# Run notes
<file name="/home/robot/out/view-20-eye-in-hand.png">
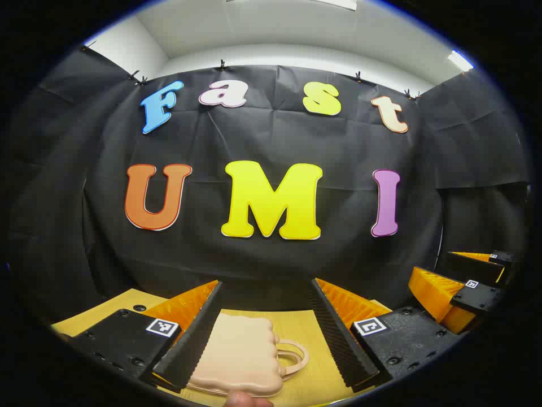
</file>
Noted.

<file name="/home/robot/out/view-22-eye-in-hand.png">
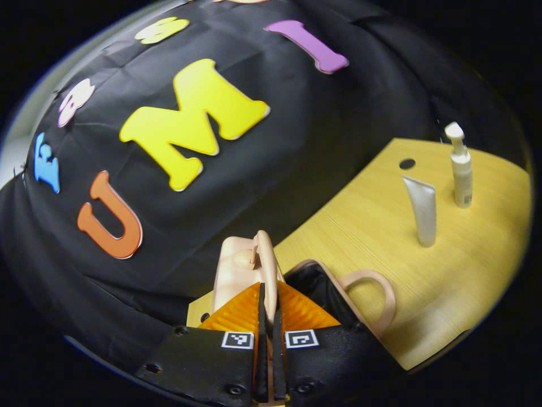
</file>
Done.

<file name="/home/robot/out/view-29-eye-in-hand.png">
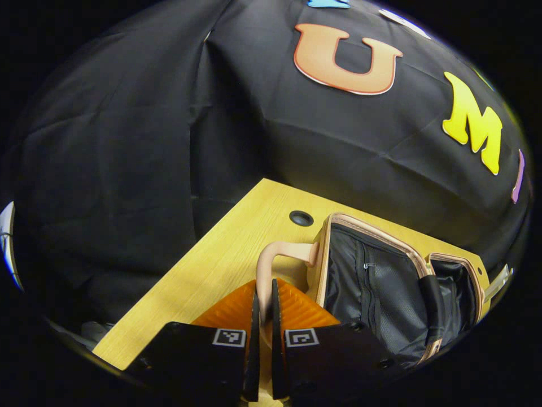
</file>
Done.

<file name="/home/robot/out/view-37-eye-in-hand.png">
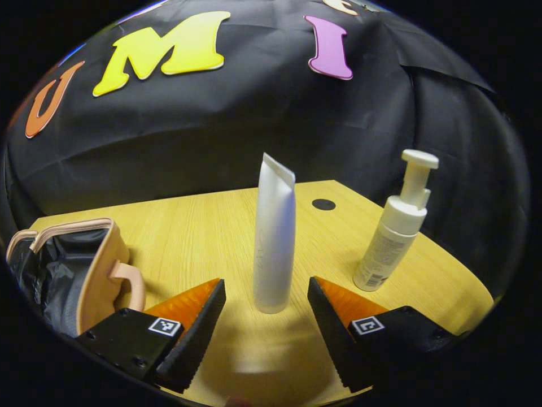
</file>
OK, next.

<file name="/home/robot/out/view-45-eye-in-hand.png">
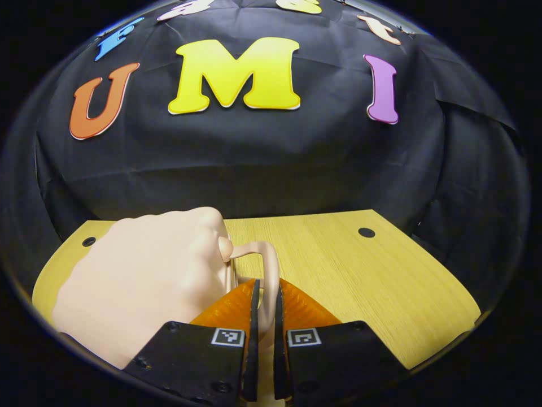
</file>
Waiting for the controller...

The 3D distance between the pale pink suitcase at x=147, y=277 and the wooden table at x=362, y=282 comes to 0.328 m.
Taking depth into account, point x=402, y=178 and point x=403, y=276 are 0.420 m apart.
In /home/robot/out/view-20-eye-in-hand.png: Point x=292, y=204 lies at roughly 0.595 m from the camera.
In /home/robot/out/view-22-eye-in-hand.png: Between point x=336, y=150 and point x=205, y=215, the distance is 0.401 m.
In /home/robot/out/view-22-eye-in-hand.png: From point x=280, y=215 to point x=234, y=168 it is 0.195 m.
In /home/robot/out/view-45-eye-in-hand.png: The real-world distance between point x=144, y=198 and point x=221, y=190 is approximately 0.222 m.
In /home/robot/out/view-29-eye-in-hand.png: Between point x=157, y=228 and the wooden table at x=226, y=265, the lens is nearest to the wooden table at x=226, y=265.
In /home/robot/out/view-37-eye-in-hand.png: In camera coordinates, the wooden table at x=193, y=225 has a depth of 0.294 m.
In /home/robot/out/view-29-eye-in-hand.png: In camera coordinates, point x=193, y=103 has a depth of 0.323 m.
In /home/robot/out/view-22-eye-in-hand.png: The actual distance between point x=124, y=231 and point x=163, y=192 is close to 0.211 m.
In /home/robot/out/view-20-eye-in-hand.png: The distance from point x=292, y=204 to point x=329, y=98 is 0.561 m.
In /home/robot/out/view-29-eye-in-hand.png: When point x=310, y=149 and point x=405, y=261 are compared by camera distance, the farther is point x=310, y=149.
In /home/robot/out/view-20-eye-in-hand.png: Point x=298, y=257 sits 0.594 m from the camera.
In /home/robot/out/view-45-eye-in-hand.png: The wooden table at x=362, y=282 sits 0.268 m from the camera.
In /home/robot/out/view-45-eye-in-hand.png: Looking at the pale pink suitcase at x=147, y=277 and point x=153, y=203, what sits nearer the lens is the pale pink suitcase at x=147, y=277.
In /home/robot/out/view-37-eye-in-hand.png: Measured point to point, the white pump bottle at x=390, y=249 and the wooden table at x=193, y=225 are 0.296 m apart.
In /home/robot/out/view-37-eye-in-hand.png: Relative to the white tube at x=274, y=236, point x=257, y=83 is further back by 0.187 m.
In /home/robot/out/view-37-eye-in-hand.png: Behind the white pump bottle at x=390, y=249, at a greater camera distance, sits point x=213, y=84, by 0.136 m.
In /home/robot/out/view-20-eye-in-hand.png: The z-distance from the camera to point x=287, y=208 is 0.595 m.
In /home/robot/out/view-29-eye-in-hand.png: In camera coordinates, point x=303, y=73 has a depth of 0.301 m.
